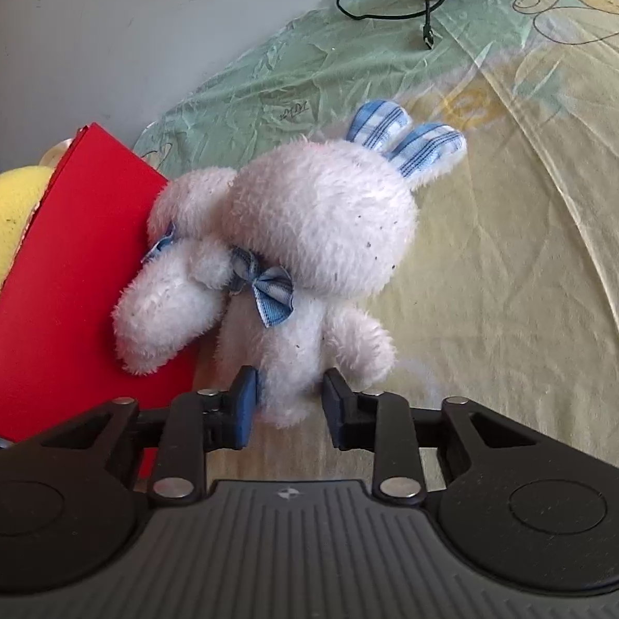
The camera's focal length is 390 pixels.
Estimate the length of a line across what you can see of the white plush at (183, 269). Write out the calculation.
Real size ~ 11.3 cm
Edges: (144, 374), (221, 168)
Apparent size = sqrt((221 - 144)**2 + (374 - 168)**2) = 220 px
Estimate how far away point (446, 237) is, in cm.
16.4
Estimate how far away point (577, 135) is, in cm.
13.5
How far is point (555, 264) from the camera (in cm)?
12.4
